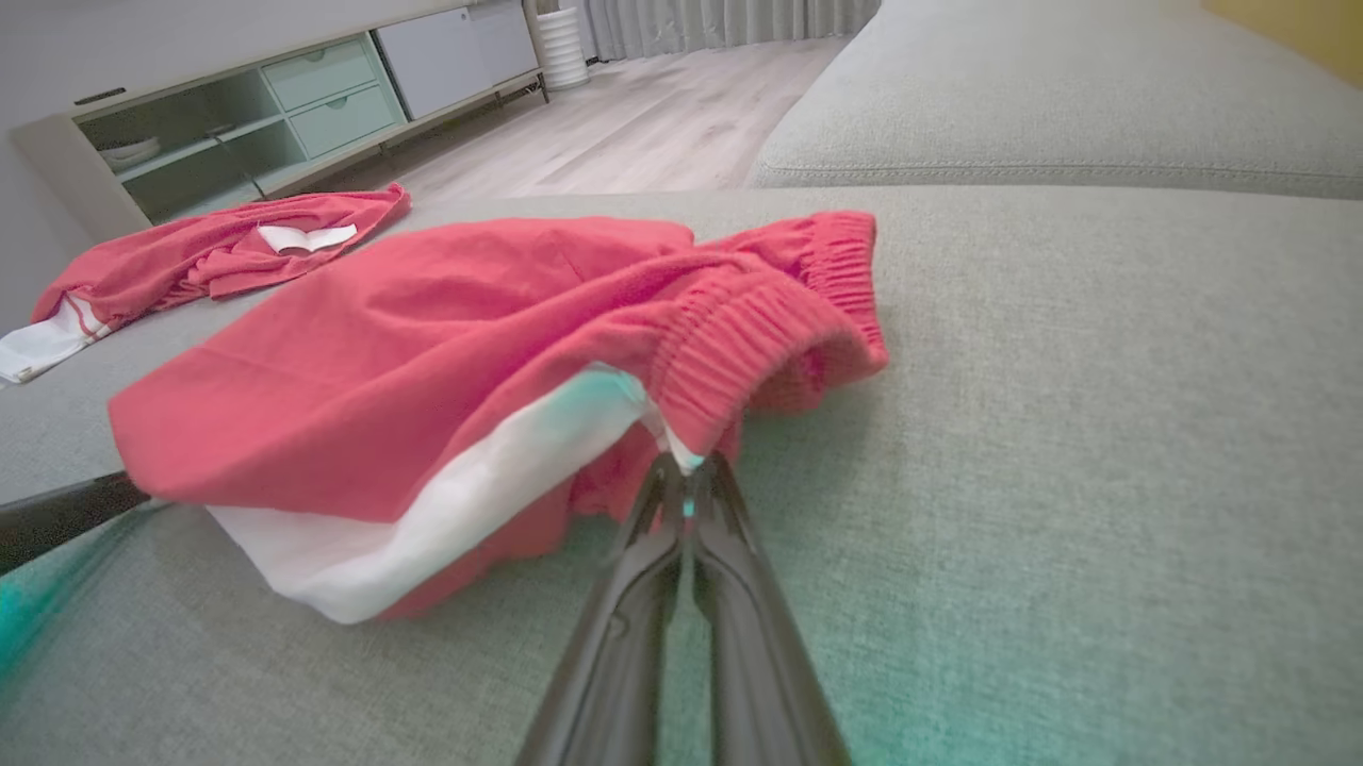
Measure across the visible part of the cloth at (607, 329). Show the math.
True size: about 23.7 cm
Opposite edges: (210, 514), (859, 213)
Size in the image = sqrt((859 - 210)^2 + (514 - 213)^2) = 715 px
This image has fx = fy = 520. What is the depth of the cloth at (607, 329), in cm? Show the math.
Depth = focal length * true size / size in the image = 520 * 23.7 / 715 = 17.2 cm
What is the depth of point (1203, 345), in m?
0.160
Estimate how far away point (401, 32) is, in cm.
193.8
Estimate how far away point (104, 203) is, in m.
1.374
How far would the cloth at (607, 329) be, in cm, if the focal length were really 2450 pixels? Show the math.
Depth = focal length * true size / size in the image = 2450 * 23.7 / 715 = 81.2 cm
